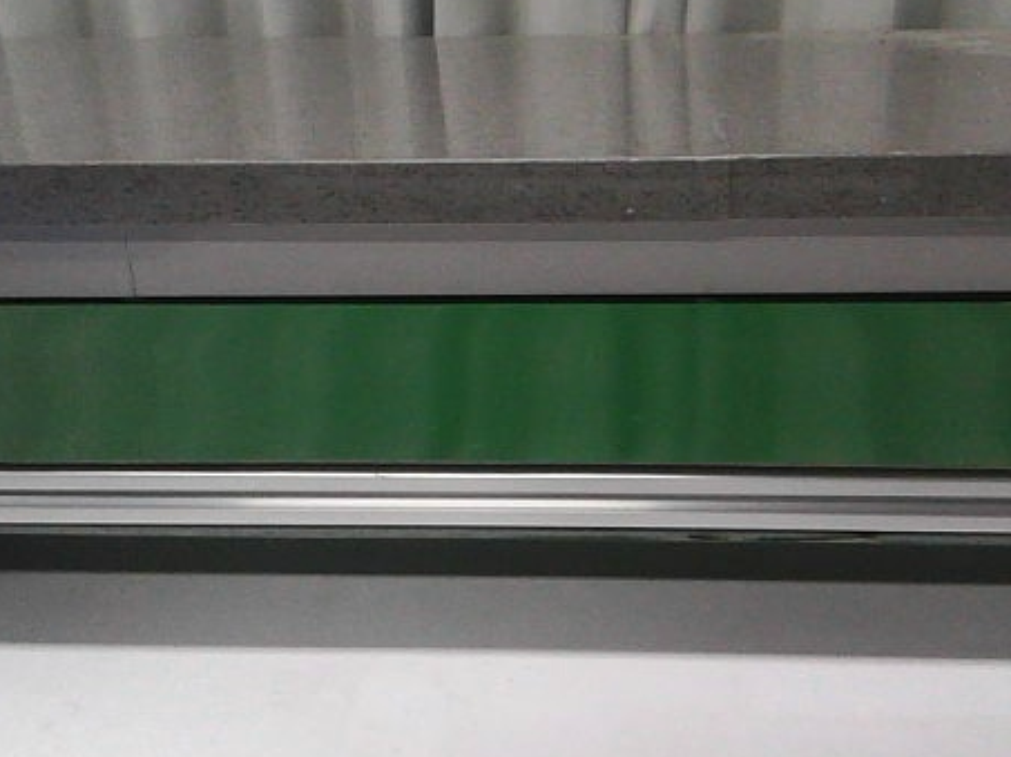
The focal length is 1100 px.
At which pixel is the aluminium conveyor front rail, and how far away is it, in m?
(465, 501), 0.366 m
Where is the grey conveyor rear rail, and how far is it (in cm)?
(820, 266), 68.0 cm
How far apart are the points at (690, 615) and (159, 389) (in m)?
0.216
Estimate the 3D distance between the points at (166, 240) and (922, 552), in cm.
49.6
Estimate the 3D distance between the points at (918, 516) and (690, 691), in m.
0.093
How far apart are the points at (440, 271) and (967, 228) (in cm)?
32.6
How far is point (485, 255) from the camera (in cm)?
69.1
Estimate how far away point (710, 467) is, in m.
0.353
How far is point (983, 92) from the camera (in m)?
1.246
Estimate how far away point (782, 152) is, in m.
0.639
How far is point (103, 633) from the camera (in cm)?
39.2
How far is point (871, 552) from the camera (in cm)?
42.8
